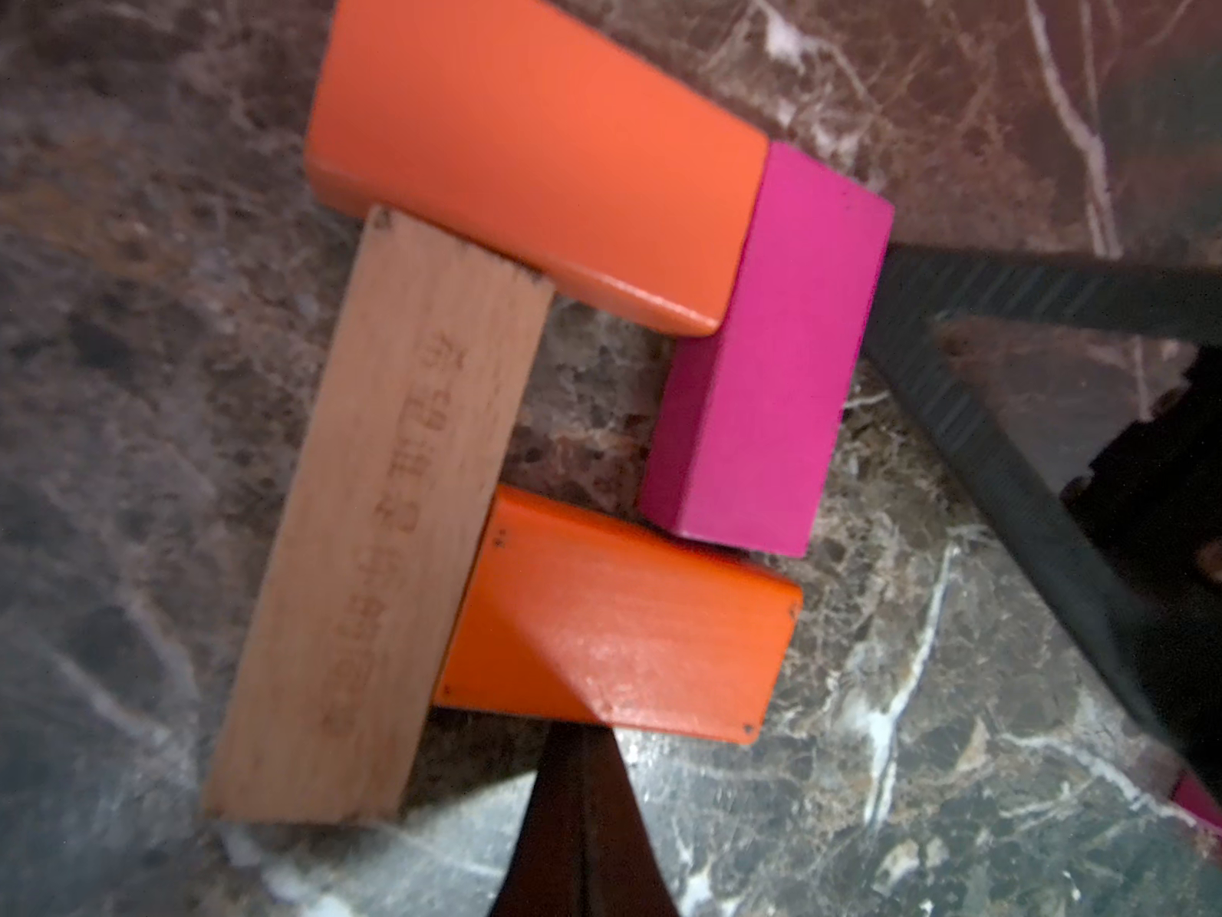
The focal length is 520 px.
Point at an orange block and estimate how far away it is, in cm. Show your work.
Position in the image: (486, 119)
Edge pixels: (324, 60), (748, 222)
Size in pixels = sqrt((748 - 324)^2 + (222 - 60)^2) = 454 px
Real size: about 5.9 cm
Distance = focal length * real size / size in pixels = 520 * 5.9 / 454 = 6.8 cm
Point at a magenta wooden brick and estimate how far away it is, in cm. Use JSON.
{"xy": [757, 381], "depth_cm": 8.4}
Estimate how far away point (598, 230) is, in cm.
7.2
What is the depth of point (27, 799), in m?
0.070
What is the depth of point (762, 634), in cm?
9.1
